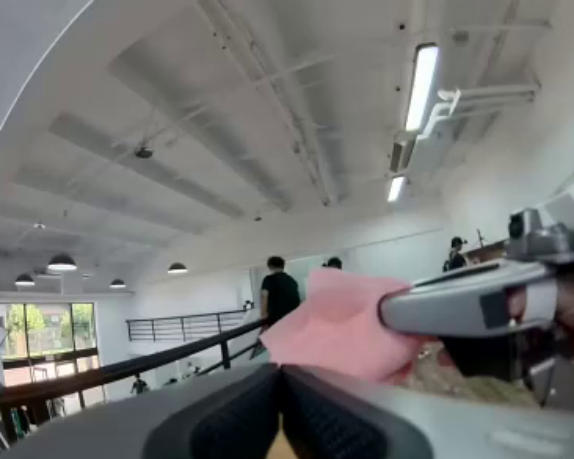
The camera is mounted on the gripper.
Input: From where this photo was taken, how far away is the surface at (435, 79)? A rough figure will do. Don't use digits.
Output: One hundred eighty-nine centimetres
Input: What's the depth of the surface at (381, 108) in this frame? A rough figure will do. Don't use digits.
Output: Three hundred twenty centimetres
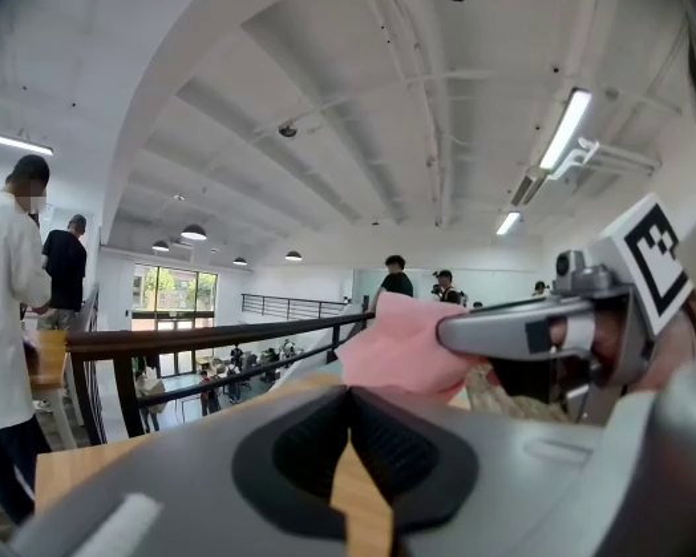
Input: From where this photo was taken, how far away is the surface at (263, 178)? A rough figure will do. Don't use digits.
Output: Four hundred thirty-four centimetres
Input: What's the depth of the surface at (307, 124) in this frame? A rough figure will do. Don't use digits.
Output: Two hundred seventy-one centimetres
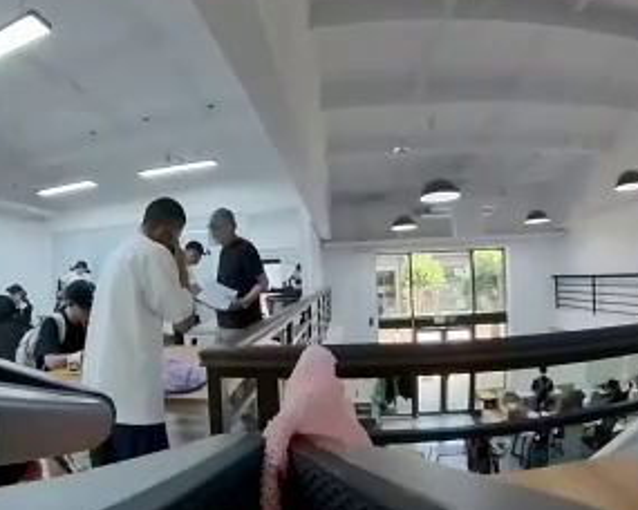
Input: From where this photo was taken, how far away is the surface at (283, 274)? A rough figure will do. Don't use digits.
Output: Six hundred fourteen centimetres
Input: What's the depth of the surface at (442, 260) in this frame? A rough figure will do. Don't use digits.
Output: Seven hundred sixty-two centimetres
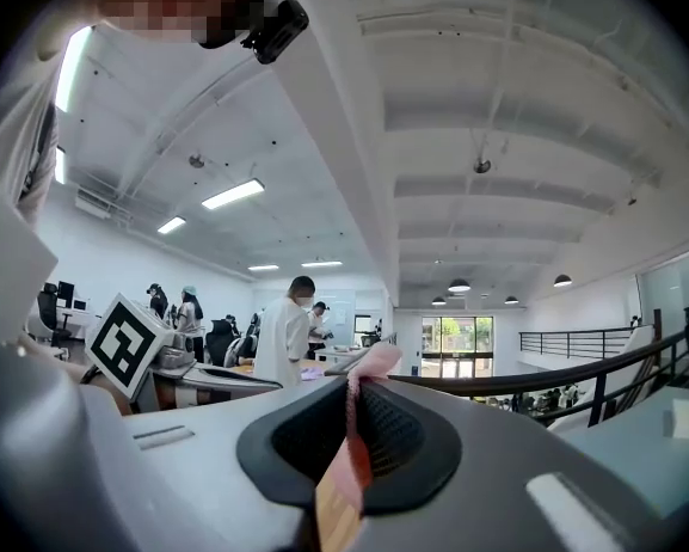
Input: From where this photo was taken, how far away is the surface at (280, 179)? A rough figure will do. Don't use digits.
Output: Three hundred nineteen centimetres
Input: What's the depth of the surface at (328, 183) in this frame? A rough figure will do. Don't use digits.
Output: Three hundred twenty-eight centimetres
